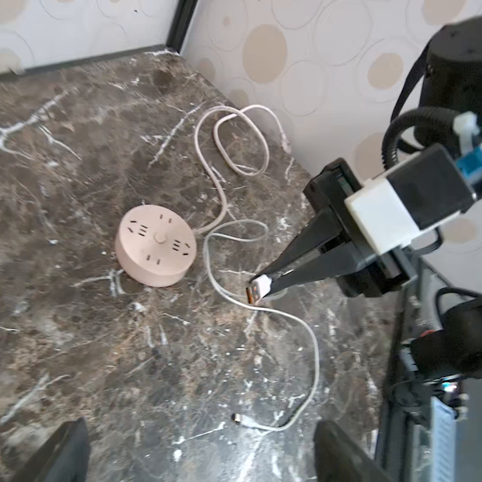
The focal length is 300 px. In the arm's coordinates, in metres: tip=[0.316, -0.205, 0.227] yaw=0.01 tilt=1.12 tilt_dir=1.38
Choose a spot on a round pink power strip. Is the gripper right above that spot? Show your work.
Round pink power strip: at (156, 245)
Going straight down, the gripper lands at: (100, 468)
Error right in the picture: about 0.023 m
Error up in the picture: about 0.216 m
Picture right, in the arm's axes = (cos(yaw), sin(yaw)) = (cos(0.01), sin(0.01)) = (1.000, 0.010)
Picture up, in the arm's axes = (-sin(yaw), cos(yaw)) = (-0.010, 1.000)
Move = error right * picture right + error up * picture up = 0.023 * (1.000, 0.010) + 0.216 * (-0.010, 1.000) = (0.021, 0.216) m
New position = tip + move = (0.316, -0.205) + (0.021, 0.216) = (0.337, 0.011) m
Distance to move = sqrt(0.021^2 + 0.216^2) = 0.217 m
Lined up (within 0.02 m)? 0.217 >= 0.02, so no
